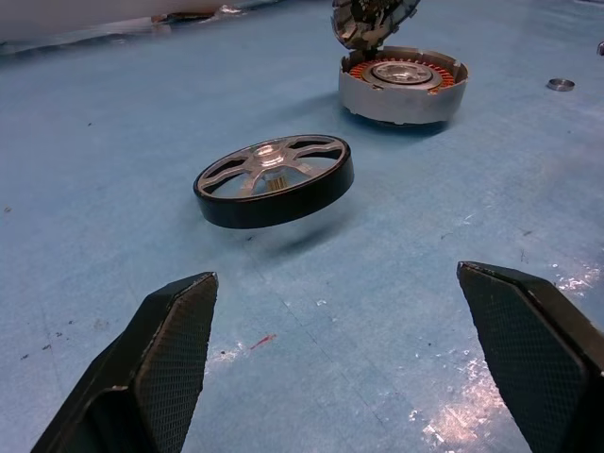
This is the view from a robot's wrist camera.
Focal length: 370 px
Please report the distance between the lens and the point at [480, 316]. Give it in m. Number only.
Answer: 0.094
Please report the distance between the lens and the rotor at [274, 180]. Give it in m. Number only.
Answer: 0.183
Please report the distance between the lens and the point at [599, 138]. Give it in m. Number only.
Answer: 0.262
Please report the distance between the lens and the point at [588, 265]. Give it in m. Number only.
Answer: 0.176
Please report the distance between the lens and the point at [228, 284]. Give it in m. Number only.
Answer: 0.172
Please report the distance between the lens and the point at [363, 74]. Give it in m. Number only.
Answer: 0.271
